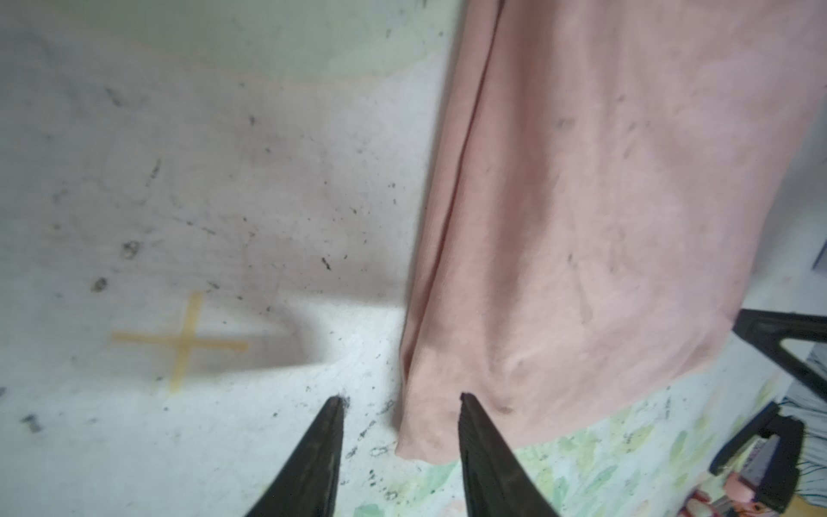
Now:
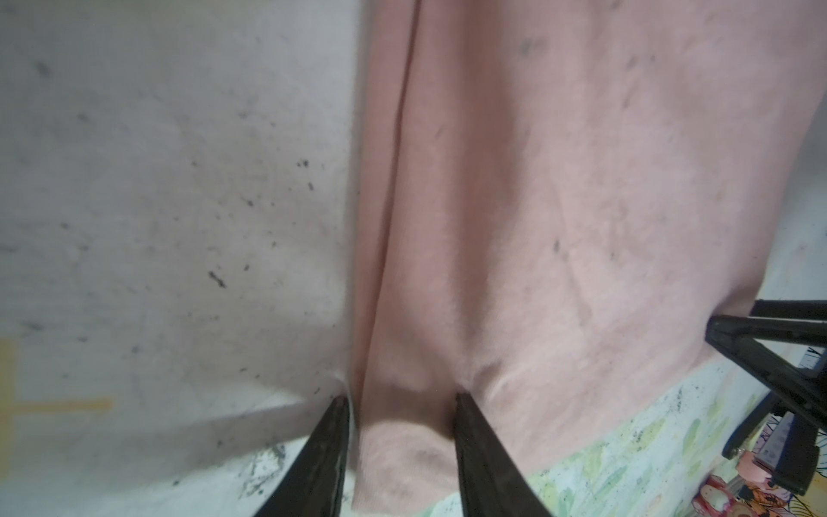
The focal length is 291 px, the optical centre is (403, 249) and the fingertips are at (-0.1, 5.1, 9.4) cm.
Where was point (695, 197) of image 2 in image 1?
[682, 227]
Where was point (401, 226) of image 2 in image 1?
[453, 234]
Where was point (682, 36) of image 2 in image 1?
[672, 105]
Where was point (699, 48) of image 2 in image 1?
[686, 113]
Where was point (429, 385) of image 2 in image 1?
[462, 358]
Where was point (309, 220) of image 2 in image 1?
[390, 226]
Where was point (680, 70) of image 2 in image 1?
[670, 130]
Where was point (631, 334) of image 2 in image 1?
[624, 336]
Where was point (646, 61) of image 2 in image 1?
[643, 125]
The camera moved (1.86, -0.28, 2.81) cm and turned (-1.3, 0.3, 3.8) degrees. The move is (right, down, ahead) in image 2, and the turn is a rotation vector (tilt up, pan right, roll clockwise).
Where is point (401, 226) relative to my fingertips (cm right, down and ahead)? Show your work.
Same point in image 1: (453, 234)
Lens distortion: small
Without the rotation = (453, 234) rotated by (1.3, -0.3, -3.8) degrees = (450, 224)
Parallax in x = 450 − 401 = 49 px
Pixels from centre = 450 − 403 = 47 px
Depth = (focal length × move right − pixels from centre × move ahead) / parallax = (291 × 1.86 − 47 × 2.81) / 49 = (541.26 − 132.07) / 49 = 409.19 / 49 = 8.4 cm
Right of the camera = (x − centre x) × depth / focal length = (401 − 403) × 8.4 / 291 = -0.1 cm
Down from the camera = (y − centre y) × depth / focal length = (226 − 249) × 8.4 / 291 = -0.7 cm
Offset = (right, down, depth) − fingertips = (-0.1, -0.7, 8.4) − (-0.1, 5.1, 9.4) = (0.0, -5.8, -1.0) cm
Between the fingers? no
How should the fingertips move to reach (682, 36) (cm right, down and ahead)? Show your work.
Same point in image 1: (672, 105)
Lens distortion: small
Without the rotation = (672, 105) rotated by (1.3, -0.3, -3.8) degrees = (662, 80)
Parallax in y = 80 − 36 = 44 px
Pixels from centre = 80 − 249 = -169 px
Depth = (focal length × move down − pixels from centre × move ahead) / parallax = (291 × (-0.28) − (-169) × 2.81) / 44 = (-81.48 − (-474.89)) / 44 = 393.41 / 44 = 8.9 cm
Right of the camera ≈ 8.6 cm
Down from the camera ≈ -6.1 cm
Offset = (right, down, depth) − fingertips = (8.6, -6.1, 8.9) − (-0.1, 5.1, 9.4) = (8.7, -11.2, -0.5) cm
Between the fingers? no
